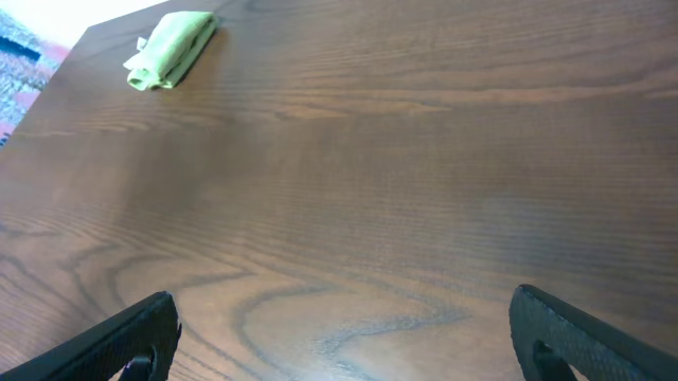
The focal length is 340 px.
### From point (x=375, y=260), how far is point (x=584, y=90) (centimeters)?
21.7 centimetres

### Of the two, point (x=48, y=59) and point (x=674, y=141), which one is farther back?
point (x=48, y=59)

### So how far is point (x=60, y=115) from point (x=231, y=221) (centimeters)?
59.6 centimetres

